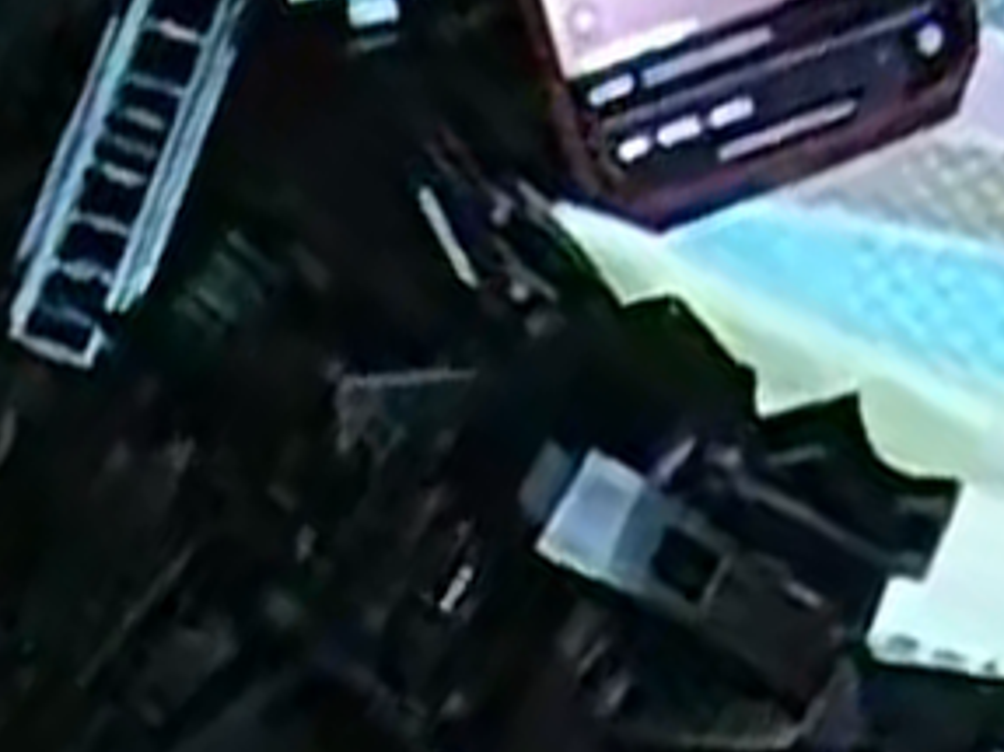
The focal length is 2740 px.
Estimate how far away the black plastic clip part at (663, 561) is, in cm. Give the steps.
Edges: (528, 478), (838, 659)
Actual size ≈ 4.7 cm
Apparent size = √((838 − 528)² + (659 − 478)²) = 359 px
Distance = focal length × actual size / apparent size = 2740 × 4.7 / 359 = 35.9 cm
